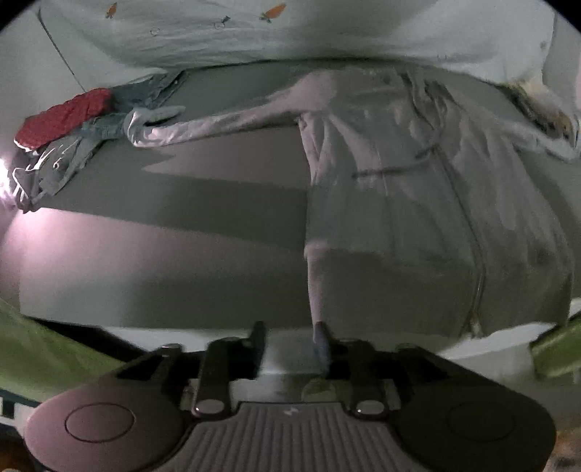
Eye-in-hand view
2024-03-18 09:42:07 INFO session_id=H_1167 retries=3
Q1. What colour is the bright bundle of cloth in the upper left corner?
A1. Red

Q2. What's the camera depth reading for the grey bed at 181,254 in m?
A2. 0.318

Q3. 0.6 m — is pixel 96,285 closer than that to the camera? Answer yes or no.
A3. Yes.

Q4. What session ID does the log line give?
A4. H_1167

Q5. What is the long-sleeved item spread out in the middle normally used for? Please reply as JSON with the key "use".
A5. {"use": "wearing on the upper body to keep warm"}

Q6. I'm checking: the pale grey zip-up hoodie at 417,225 further than 0.4 m from the camera? Answer yes or no.
A6. No.

Q7. Need depth of the spot at 290,32 from the camera. Measure in m.
A7. 0.492

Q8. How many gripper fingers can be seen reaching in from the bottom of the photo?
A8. Two

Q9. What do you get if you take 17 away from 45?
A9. 28

